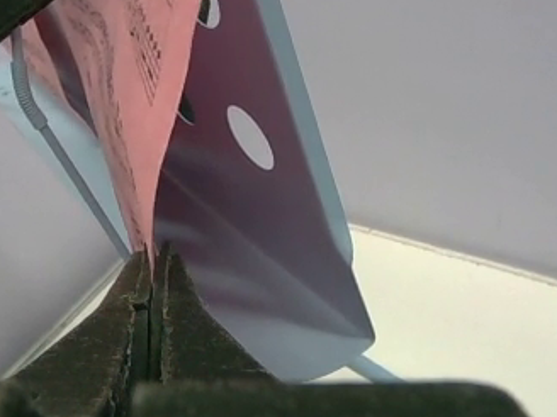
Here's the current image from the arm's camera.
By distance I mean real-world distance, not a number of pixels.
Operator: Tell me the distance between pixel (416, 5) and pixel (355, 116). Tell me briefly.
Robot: Looks like 168 millimeters.
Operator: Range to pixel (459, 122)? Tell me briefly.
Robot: Maybe 681 millimeters.
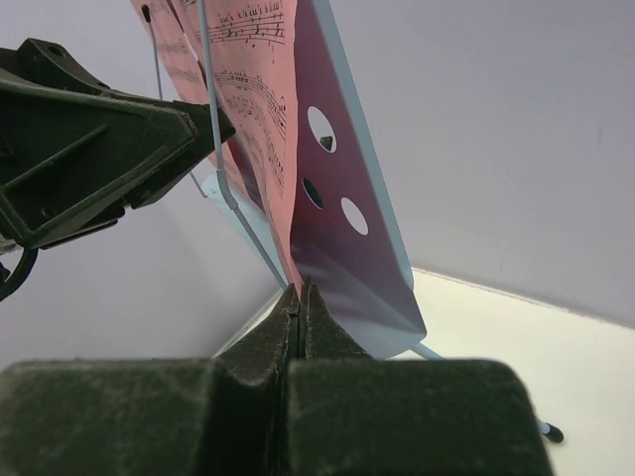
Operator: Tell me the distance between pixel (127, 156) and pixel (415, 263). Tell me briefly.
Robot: Looks like 767 millimeters.
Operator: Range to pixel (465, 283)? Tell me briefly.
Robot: Maybe 789 millimeters.
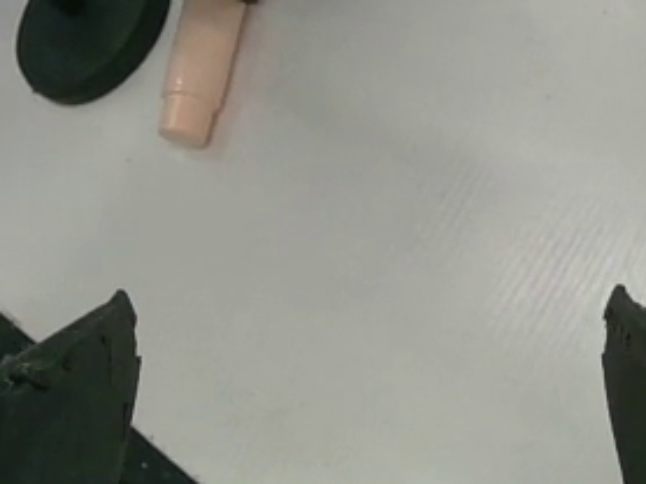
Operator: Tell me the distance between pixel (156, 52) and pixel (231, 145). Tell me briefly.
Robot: Looks like 95 millimeters.
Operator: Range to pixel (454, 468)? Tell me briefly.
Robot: Maybe 363 millimeters.
